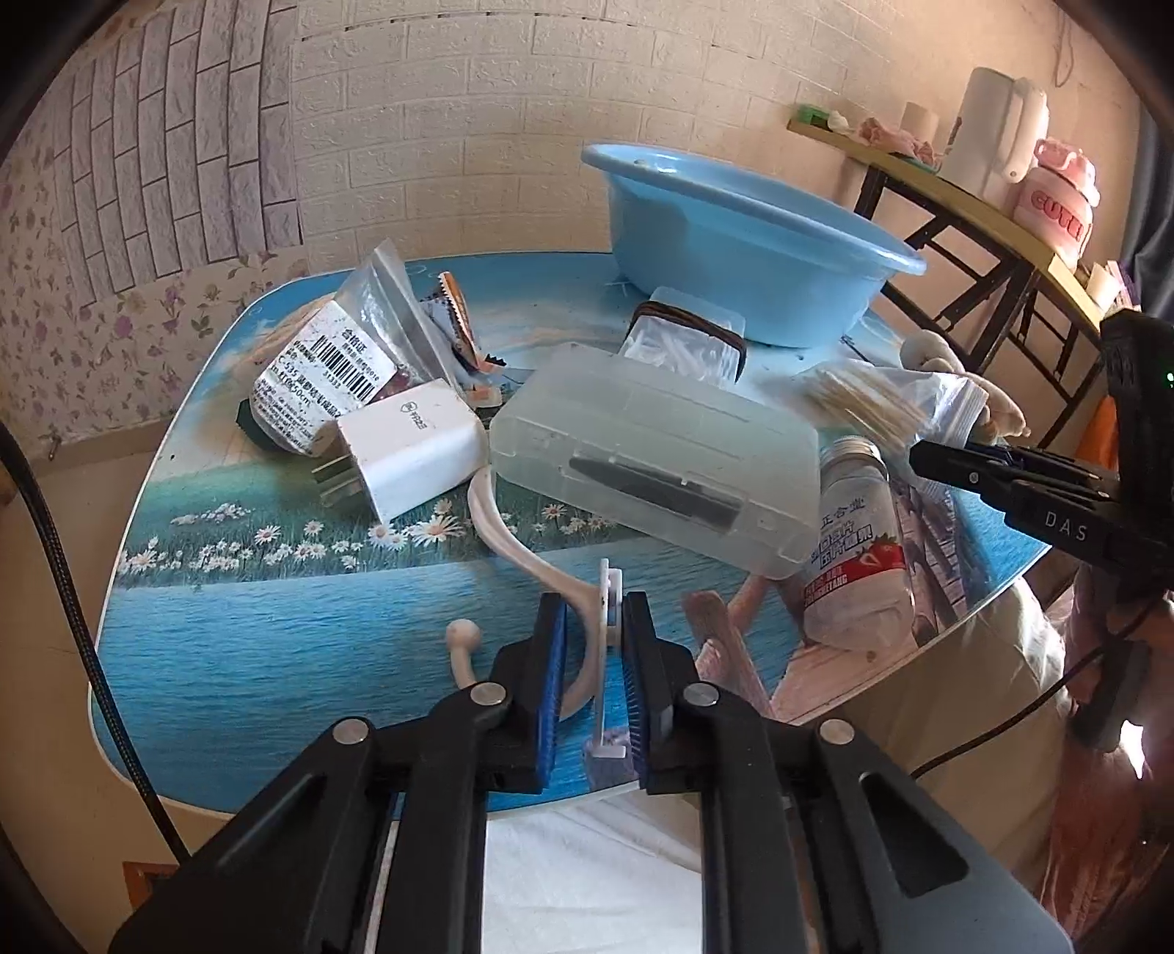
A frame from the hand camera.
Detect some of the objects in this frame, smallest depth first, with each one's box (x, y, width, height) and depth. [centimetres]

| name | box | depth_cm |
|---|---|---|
| clear plastic bottle | [803, 436, 112, 214] | 11.4 |
| white power adapter | [337, 380, 151, 144] | 13.3 |
| small clear plastic box | [489, 344, 331, 235] | 13.5 |
| plastic bag with label | [249, 241, 213, 215] | 14.7 |
| blue plastic basin | [582, 145, 344, 202] | 19.8 |

